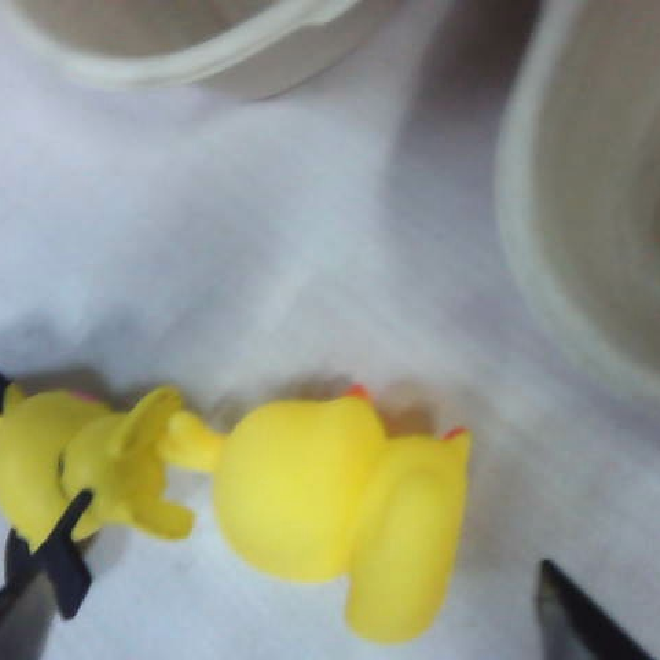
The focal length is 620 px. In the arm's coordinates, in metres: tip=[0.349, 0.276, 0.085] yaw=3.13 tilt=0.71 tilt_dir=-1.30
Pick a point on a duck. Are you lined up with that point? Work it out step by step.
Duck: pixel (333, 517)
Going straight down, the gripper lands at: (331, 544)
Offset right in the image ≈ 0.001 m
Offset up in the image ≈ 0.005 m
Image right, in the arm's axes = (cos(yaw), sin(yaw)) = (cos(3.13), sin(3.13)) = (-1.000, 0.012)
Image up, in the arm's axes = (-sin(yaw), cos(yaw)) = (-0.012, -1.000)
Move = offset right × image right + offset up × image up = 0.001 × (-1.000, 0.012) + 0.005 × (-0.012, -1.000) = (-0.001, -0.005) m
New position = tip + move = (0.349, 0.276) + (-0.001, -0.005) = (0.348, 0.271) m
Distance to move = √((-0.001)² + (-0.005)²) = 0.005 m
Lined up (within 0.02 m)? 0.005 < 0.02, so yes
